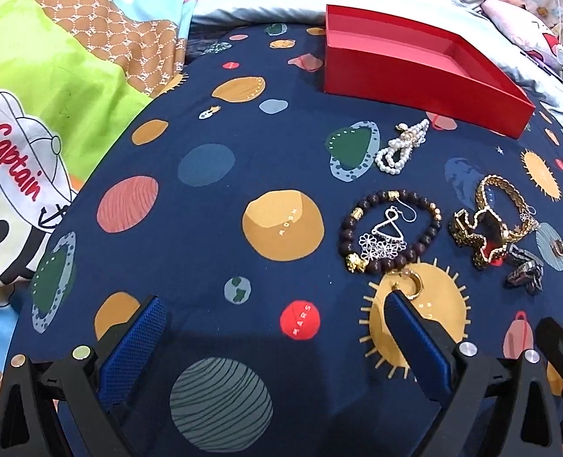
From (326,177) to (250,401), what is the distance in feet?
0.454

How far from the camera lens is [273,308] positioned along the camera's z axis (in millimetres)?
127

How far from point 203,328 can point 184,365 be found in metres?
0.022

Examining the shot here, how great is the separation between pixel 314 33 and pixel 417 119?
0.824 ft

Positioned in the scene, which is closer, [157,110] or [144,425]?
[144,425]

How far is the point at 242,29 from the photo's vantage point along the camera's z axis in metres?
0.363

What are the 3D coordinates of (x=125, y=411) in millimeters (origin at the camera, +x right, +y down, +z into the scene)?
(-76, 93, 93)

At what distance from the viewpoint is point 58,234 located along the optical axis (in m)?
0.146

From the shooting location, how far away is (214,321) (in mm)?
123

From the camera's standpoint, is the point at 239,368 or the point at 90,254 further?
the point at 90,254

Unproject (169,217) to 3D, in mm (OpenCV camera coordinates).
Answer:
(-69, -6, 154)

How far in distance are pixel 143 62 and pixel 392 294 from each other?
403 mm

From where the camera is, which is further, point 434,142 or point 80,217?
point 434,142

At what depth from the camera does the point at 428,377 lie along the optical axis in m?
0.069

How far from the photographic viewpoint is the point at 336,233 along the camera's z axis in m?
0.150

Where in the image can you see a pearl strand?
(400,147)

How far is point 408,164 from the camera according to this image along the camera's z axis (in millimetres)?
180

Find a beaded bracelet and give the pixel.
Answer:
[391, 232]

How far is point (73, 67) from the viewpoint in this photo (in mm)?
192
